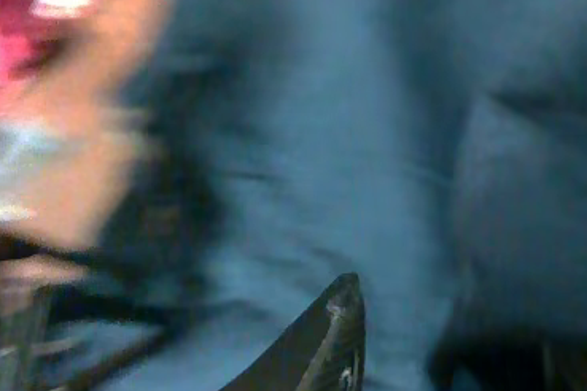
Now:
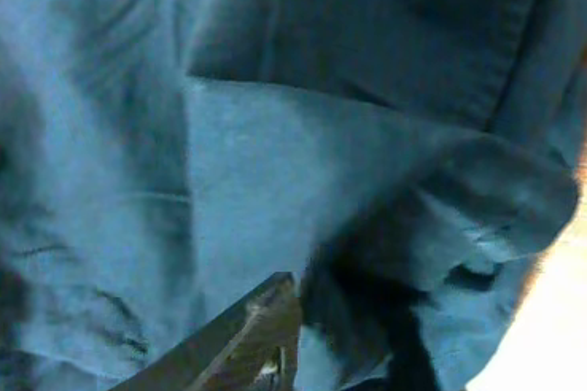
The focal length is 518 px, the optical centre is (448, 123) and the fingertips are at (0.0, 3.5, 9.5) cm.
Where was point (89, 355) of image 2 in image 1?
[283, 305]
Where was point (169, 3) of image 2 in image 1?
out of view
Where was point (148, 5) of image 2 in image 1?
out of view
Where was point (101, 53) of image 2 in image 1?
out of view
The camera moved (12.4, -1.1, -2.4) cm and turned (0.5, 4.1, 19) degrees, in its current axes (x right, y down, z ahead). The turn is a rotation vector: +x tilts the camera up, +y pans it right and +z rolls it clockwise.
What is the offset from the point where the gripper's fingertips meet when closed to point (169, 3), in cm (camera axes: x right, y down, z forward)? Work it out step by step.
In image 1: out of view, so can't triangulate
Depth by eye ≈ 27.2 cm
Right of the camera = (x - centre x) × depth / focal length = (169 - 448) × 27.2 / 518 = -14.7 cm
Down from the camera = (y - centre y) × depth / focal length = (3 - 123) × 27.2 / 518 = -6.3 cm
From the fingertips = (right, down, depth) - fingertips = (-14.7, -6.3, 27.2) - (0.0, 3.5, 9.5) = (-14.7, -9.8, 17.7) cm
Between the fingers? no
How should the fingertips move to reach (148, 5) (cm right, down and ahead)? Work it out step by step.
In image 1: out of view, so can't triangulate
Depth by eye ≈ 27.3 cm
Right of the camera ≈ -16.0 cm
Down from the camera ≈ -6.3 cm
From the fingertips = (right, down, depth) - fingertips = (-16.0, -6.3, 27.3) - (0.0, 3.5, 9.5) = (-16.0, -9.8, 17.8) cm
Between the fingers? no
